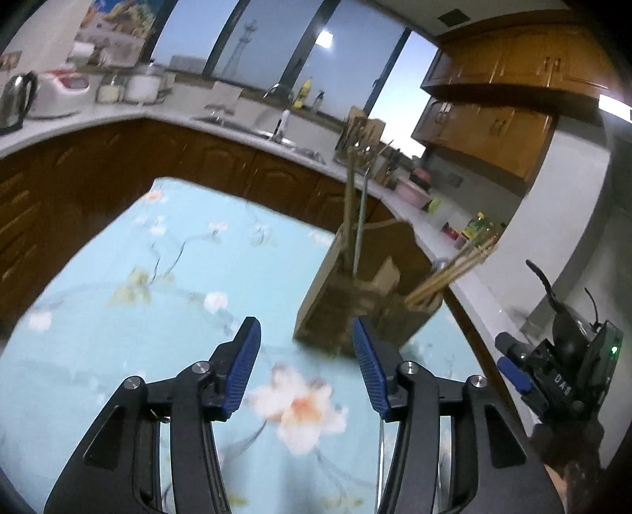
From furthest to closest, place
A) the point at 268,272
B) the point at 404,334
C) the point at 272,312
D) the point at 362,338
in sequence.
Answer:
1. the point at 268,272
2. the point at 272,312
3. the point at 404,334
4. the point at 362,338

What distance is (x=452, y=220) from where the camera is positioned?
137.8cm

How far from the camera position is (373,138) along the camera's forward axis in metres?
1.46

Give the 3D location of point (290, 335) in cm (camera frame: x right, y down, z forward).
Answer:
(-1.7, 9.9, 30.9)

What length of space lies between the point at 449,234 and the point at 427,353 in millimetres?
1147

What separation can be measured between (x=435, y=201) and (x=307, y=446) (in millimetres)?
1301

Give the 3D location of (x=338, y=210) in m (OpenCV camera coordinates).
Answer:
(0.192, -0.275, 1.336)

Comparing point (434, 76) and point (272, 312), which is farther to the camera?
point (434, 76)

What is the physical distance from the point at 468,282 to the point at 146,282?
0.88 m

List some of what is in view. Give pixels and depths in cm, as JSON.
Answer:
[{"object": "wooden utensil holder", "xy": [339, 308], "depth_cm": 27.5}, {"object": "white countertop", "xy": [172, 114], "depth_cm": 107.4}, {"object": "floral blue tablecloth", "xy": [118, 316], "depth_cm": 20.9}]

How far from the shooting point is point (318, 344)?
314mm

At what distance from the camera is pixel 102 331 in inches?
7.27

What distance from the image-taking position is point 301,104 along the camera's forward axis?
1.47 metres

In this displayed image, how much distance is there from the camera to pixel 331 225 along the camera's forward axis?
4.543 feet

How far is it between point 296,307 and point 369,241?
145 mm

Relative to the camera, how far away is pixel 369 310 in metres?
0.27

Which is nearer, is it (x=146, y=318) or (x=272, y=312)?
(x=146, y=318)

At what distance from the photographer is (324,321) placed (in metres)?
0.29
